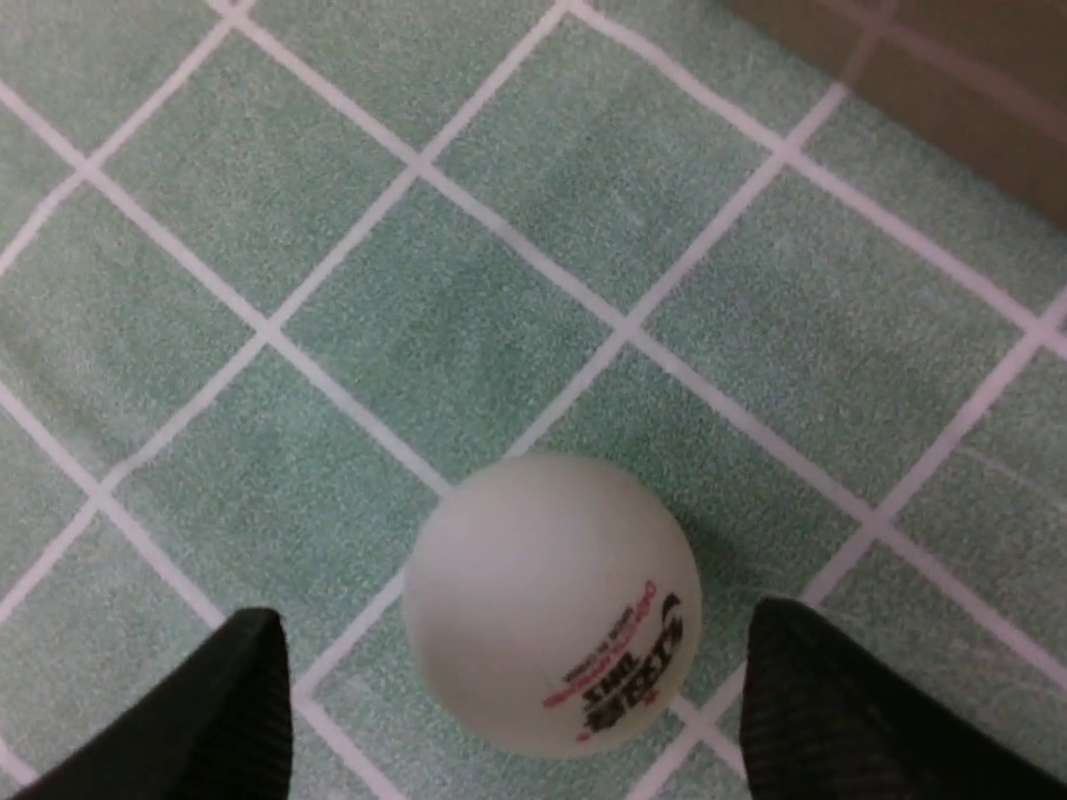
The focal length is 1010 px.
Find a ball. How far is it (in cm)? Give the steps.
Position in the image: (549, 629)
Opposite edges: (519, 457), (586, 754)
Apparent size = √((586 − 519)² + (754 − 457)²) = 304 px
Real size ≈ 3.9 cm
Depth = focal length × real size / apparent size = 1010 × 3.9 / 304 = 13.0 cm
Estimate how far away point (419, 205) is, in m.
0.18
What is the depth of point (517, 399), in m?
0.17
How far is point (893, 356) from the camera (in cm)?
16.1
